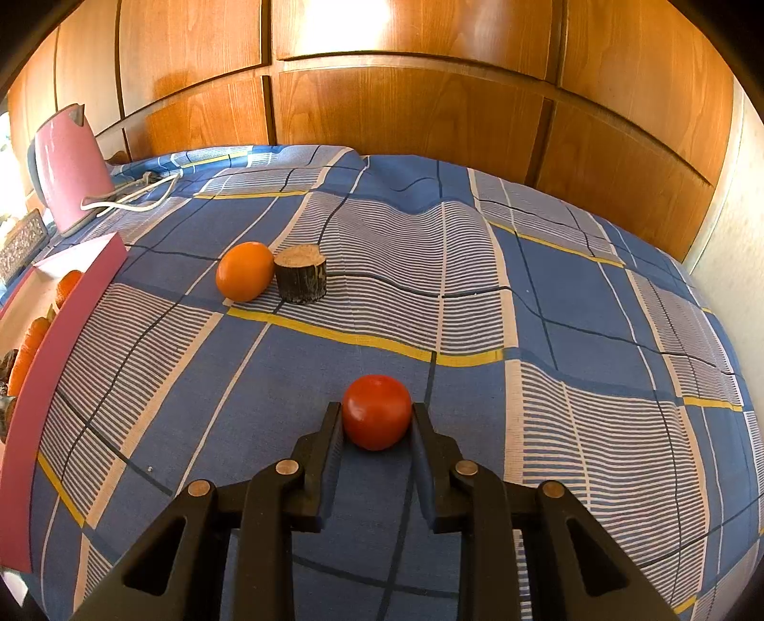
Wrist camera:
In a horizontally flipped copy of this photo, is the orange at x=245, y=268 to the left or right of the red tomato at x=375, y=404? right
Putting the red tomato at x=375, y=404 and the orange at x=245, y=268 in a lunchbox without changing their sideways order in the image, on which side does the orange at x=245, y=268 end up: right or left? left
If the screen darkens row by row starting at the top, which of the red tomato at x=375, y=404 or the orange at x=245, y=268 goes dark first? the orange
